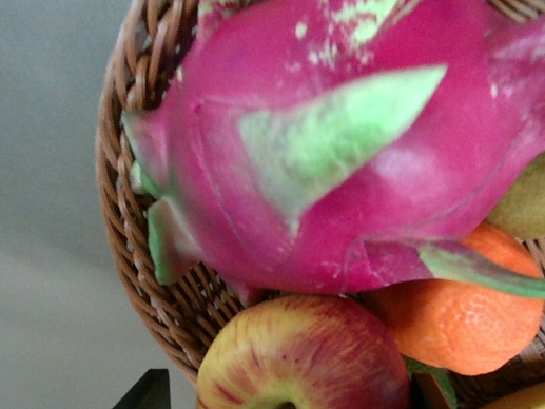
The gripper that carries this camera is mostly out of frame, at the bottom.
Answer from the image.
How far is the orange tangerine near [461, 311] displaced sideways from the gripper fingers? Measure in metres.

right: 0.064 m

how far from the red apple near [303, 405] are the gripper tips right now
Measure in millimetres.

48 mm

